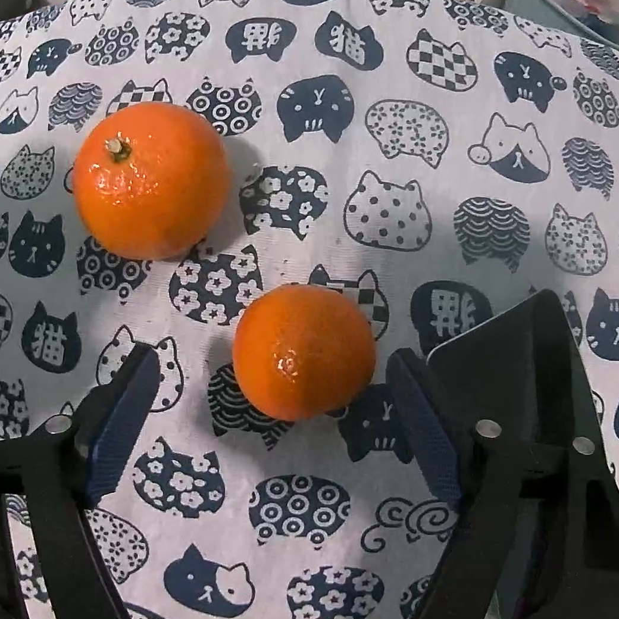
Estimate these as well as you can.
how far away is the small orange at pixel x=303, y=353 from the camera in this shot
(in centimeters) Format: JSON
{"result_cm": 10.6}
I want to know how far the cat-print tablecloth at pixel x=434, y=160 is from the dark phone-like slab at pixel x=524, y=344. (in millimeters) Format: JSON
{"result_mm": 94}
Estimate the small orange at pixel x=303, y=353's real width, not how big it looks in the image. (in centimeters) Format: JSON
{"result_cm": 4.6}
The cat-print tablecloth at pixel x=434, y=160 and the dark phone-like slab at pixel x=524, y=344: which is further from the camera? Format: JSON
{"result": "cat-print tablecloth"}
